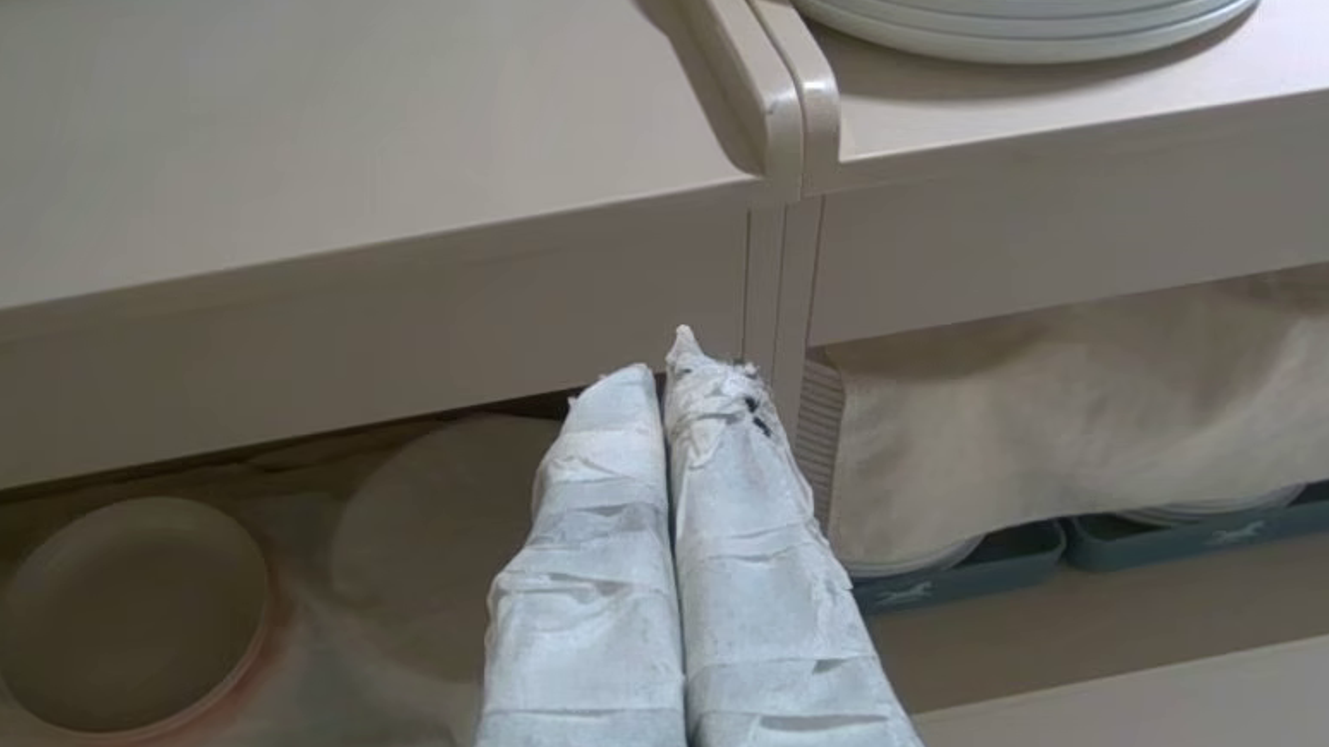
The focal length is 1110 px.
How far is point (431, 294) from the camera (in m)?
0.423
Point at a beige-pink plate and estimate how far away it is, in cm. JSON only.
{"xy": [127, 619], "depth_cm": 80.0}
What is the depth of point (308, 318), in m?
0.421
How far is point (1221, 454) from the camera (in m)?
0.742
